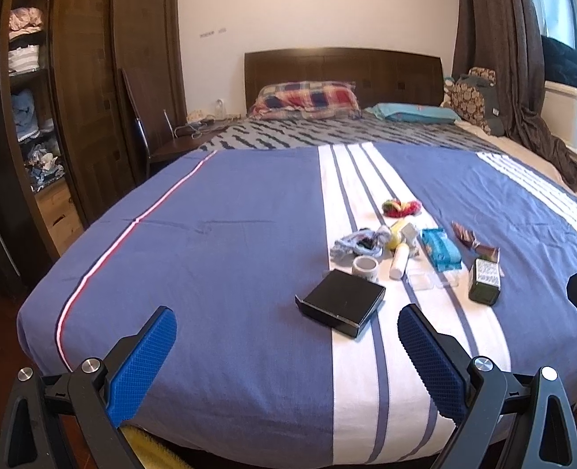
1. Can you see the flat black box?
Yes.
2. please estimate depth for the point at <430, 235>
15.1 inches.
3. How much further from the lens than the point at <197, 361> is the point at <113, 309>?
2.2 inches.
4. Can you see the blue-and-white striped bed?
Yes.
